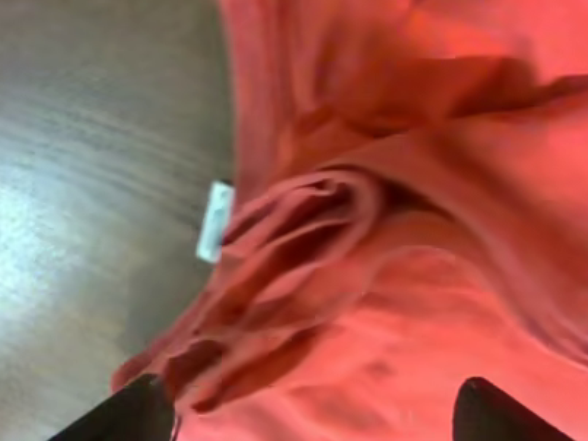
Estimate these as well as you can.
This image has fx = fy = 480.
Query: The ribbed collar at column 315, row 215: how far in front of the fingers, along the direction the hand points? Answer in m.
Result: 0.061 m.
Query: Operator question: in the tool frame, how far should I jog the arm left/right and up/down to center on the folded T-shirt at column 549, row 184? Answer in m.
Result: 0.072 m right, then 0.023 m up.
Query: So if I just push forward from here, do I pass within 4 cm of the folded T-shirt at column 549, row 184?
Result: No.
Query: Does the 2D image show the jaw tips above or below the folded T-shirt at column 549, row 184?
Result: Below.
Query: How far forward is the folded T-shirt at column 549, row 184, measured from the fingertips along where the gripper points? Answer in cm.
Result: 6.4 cm.
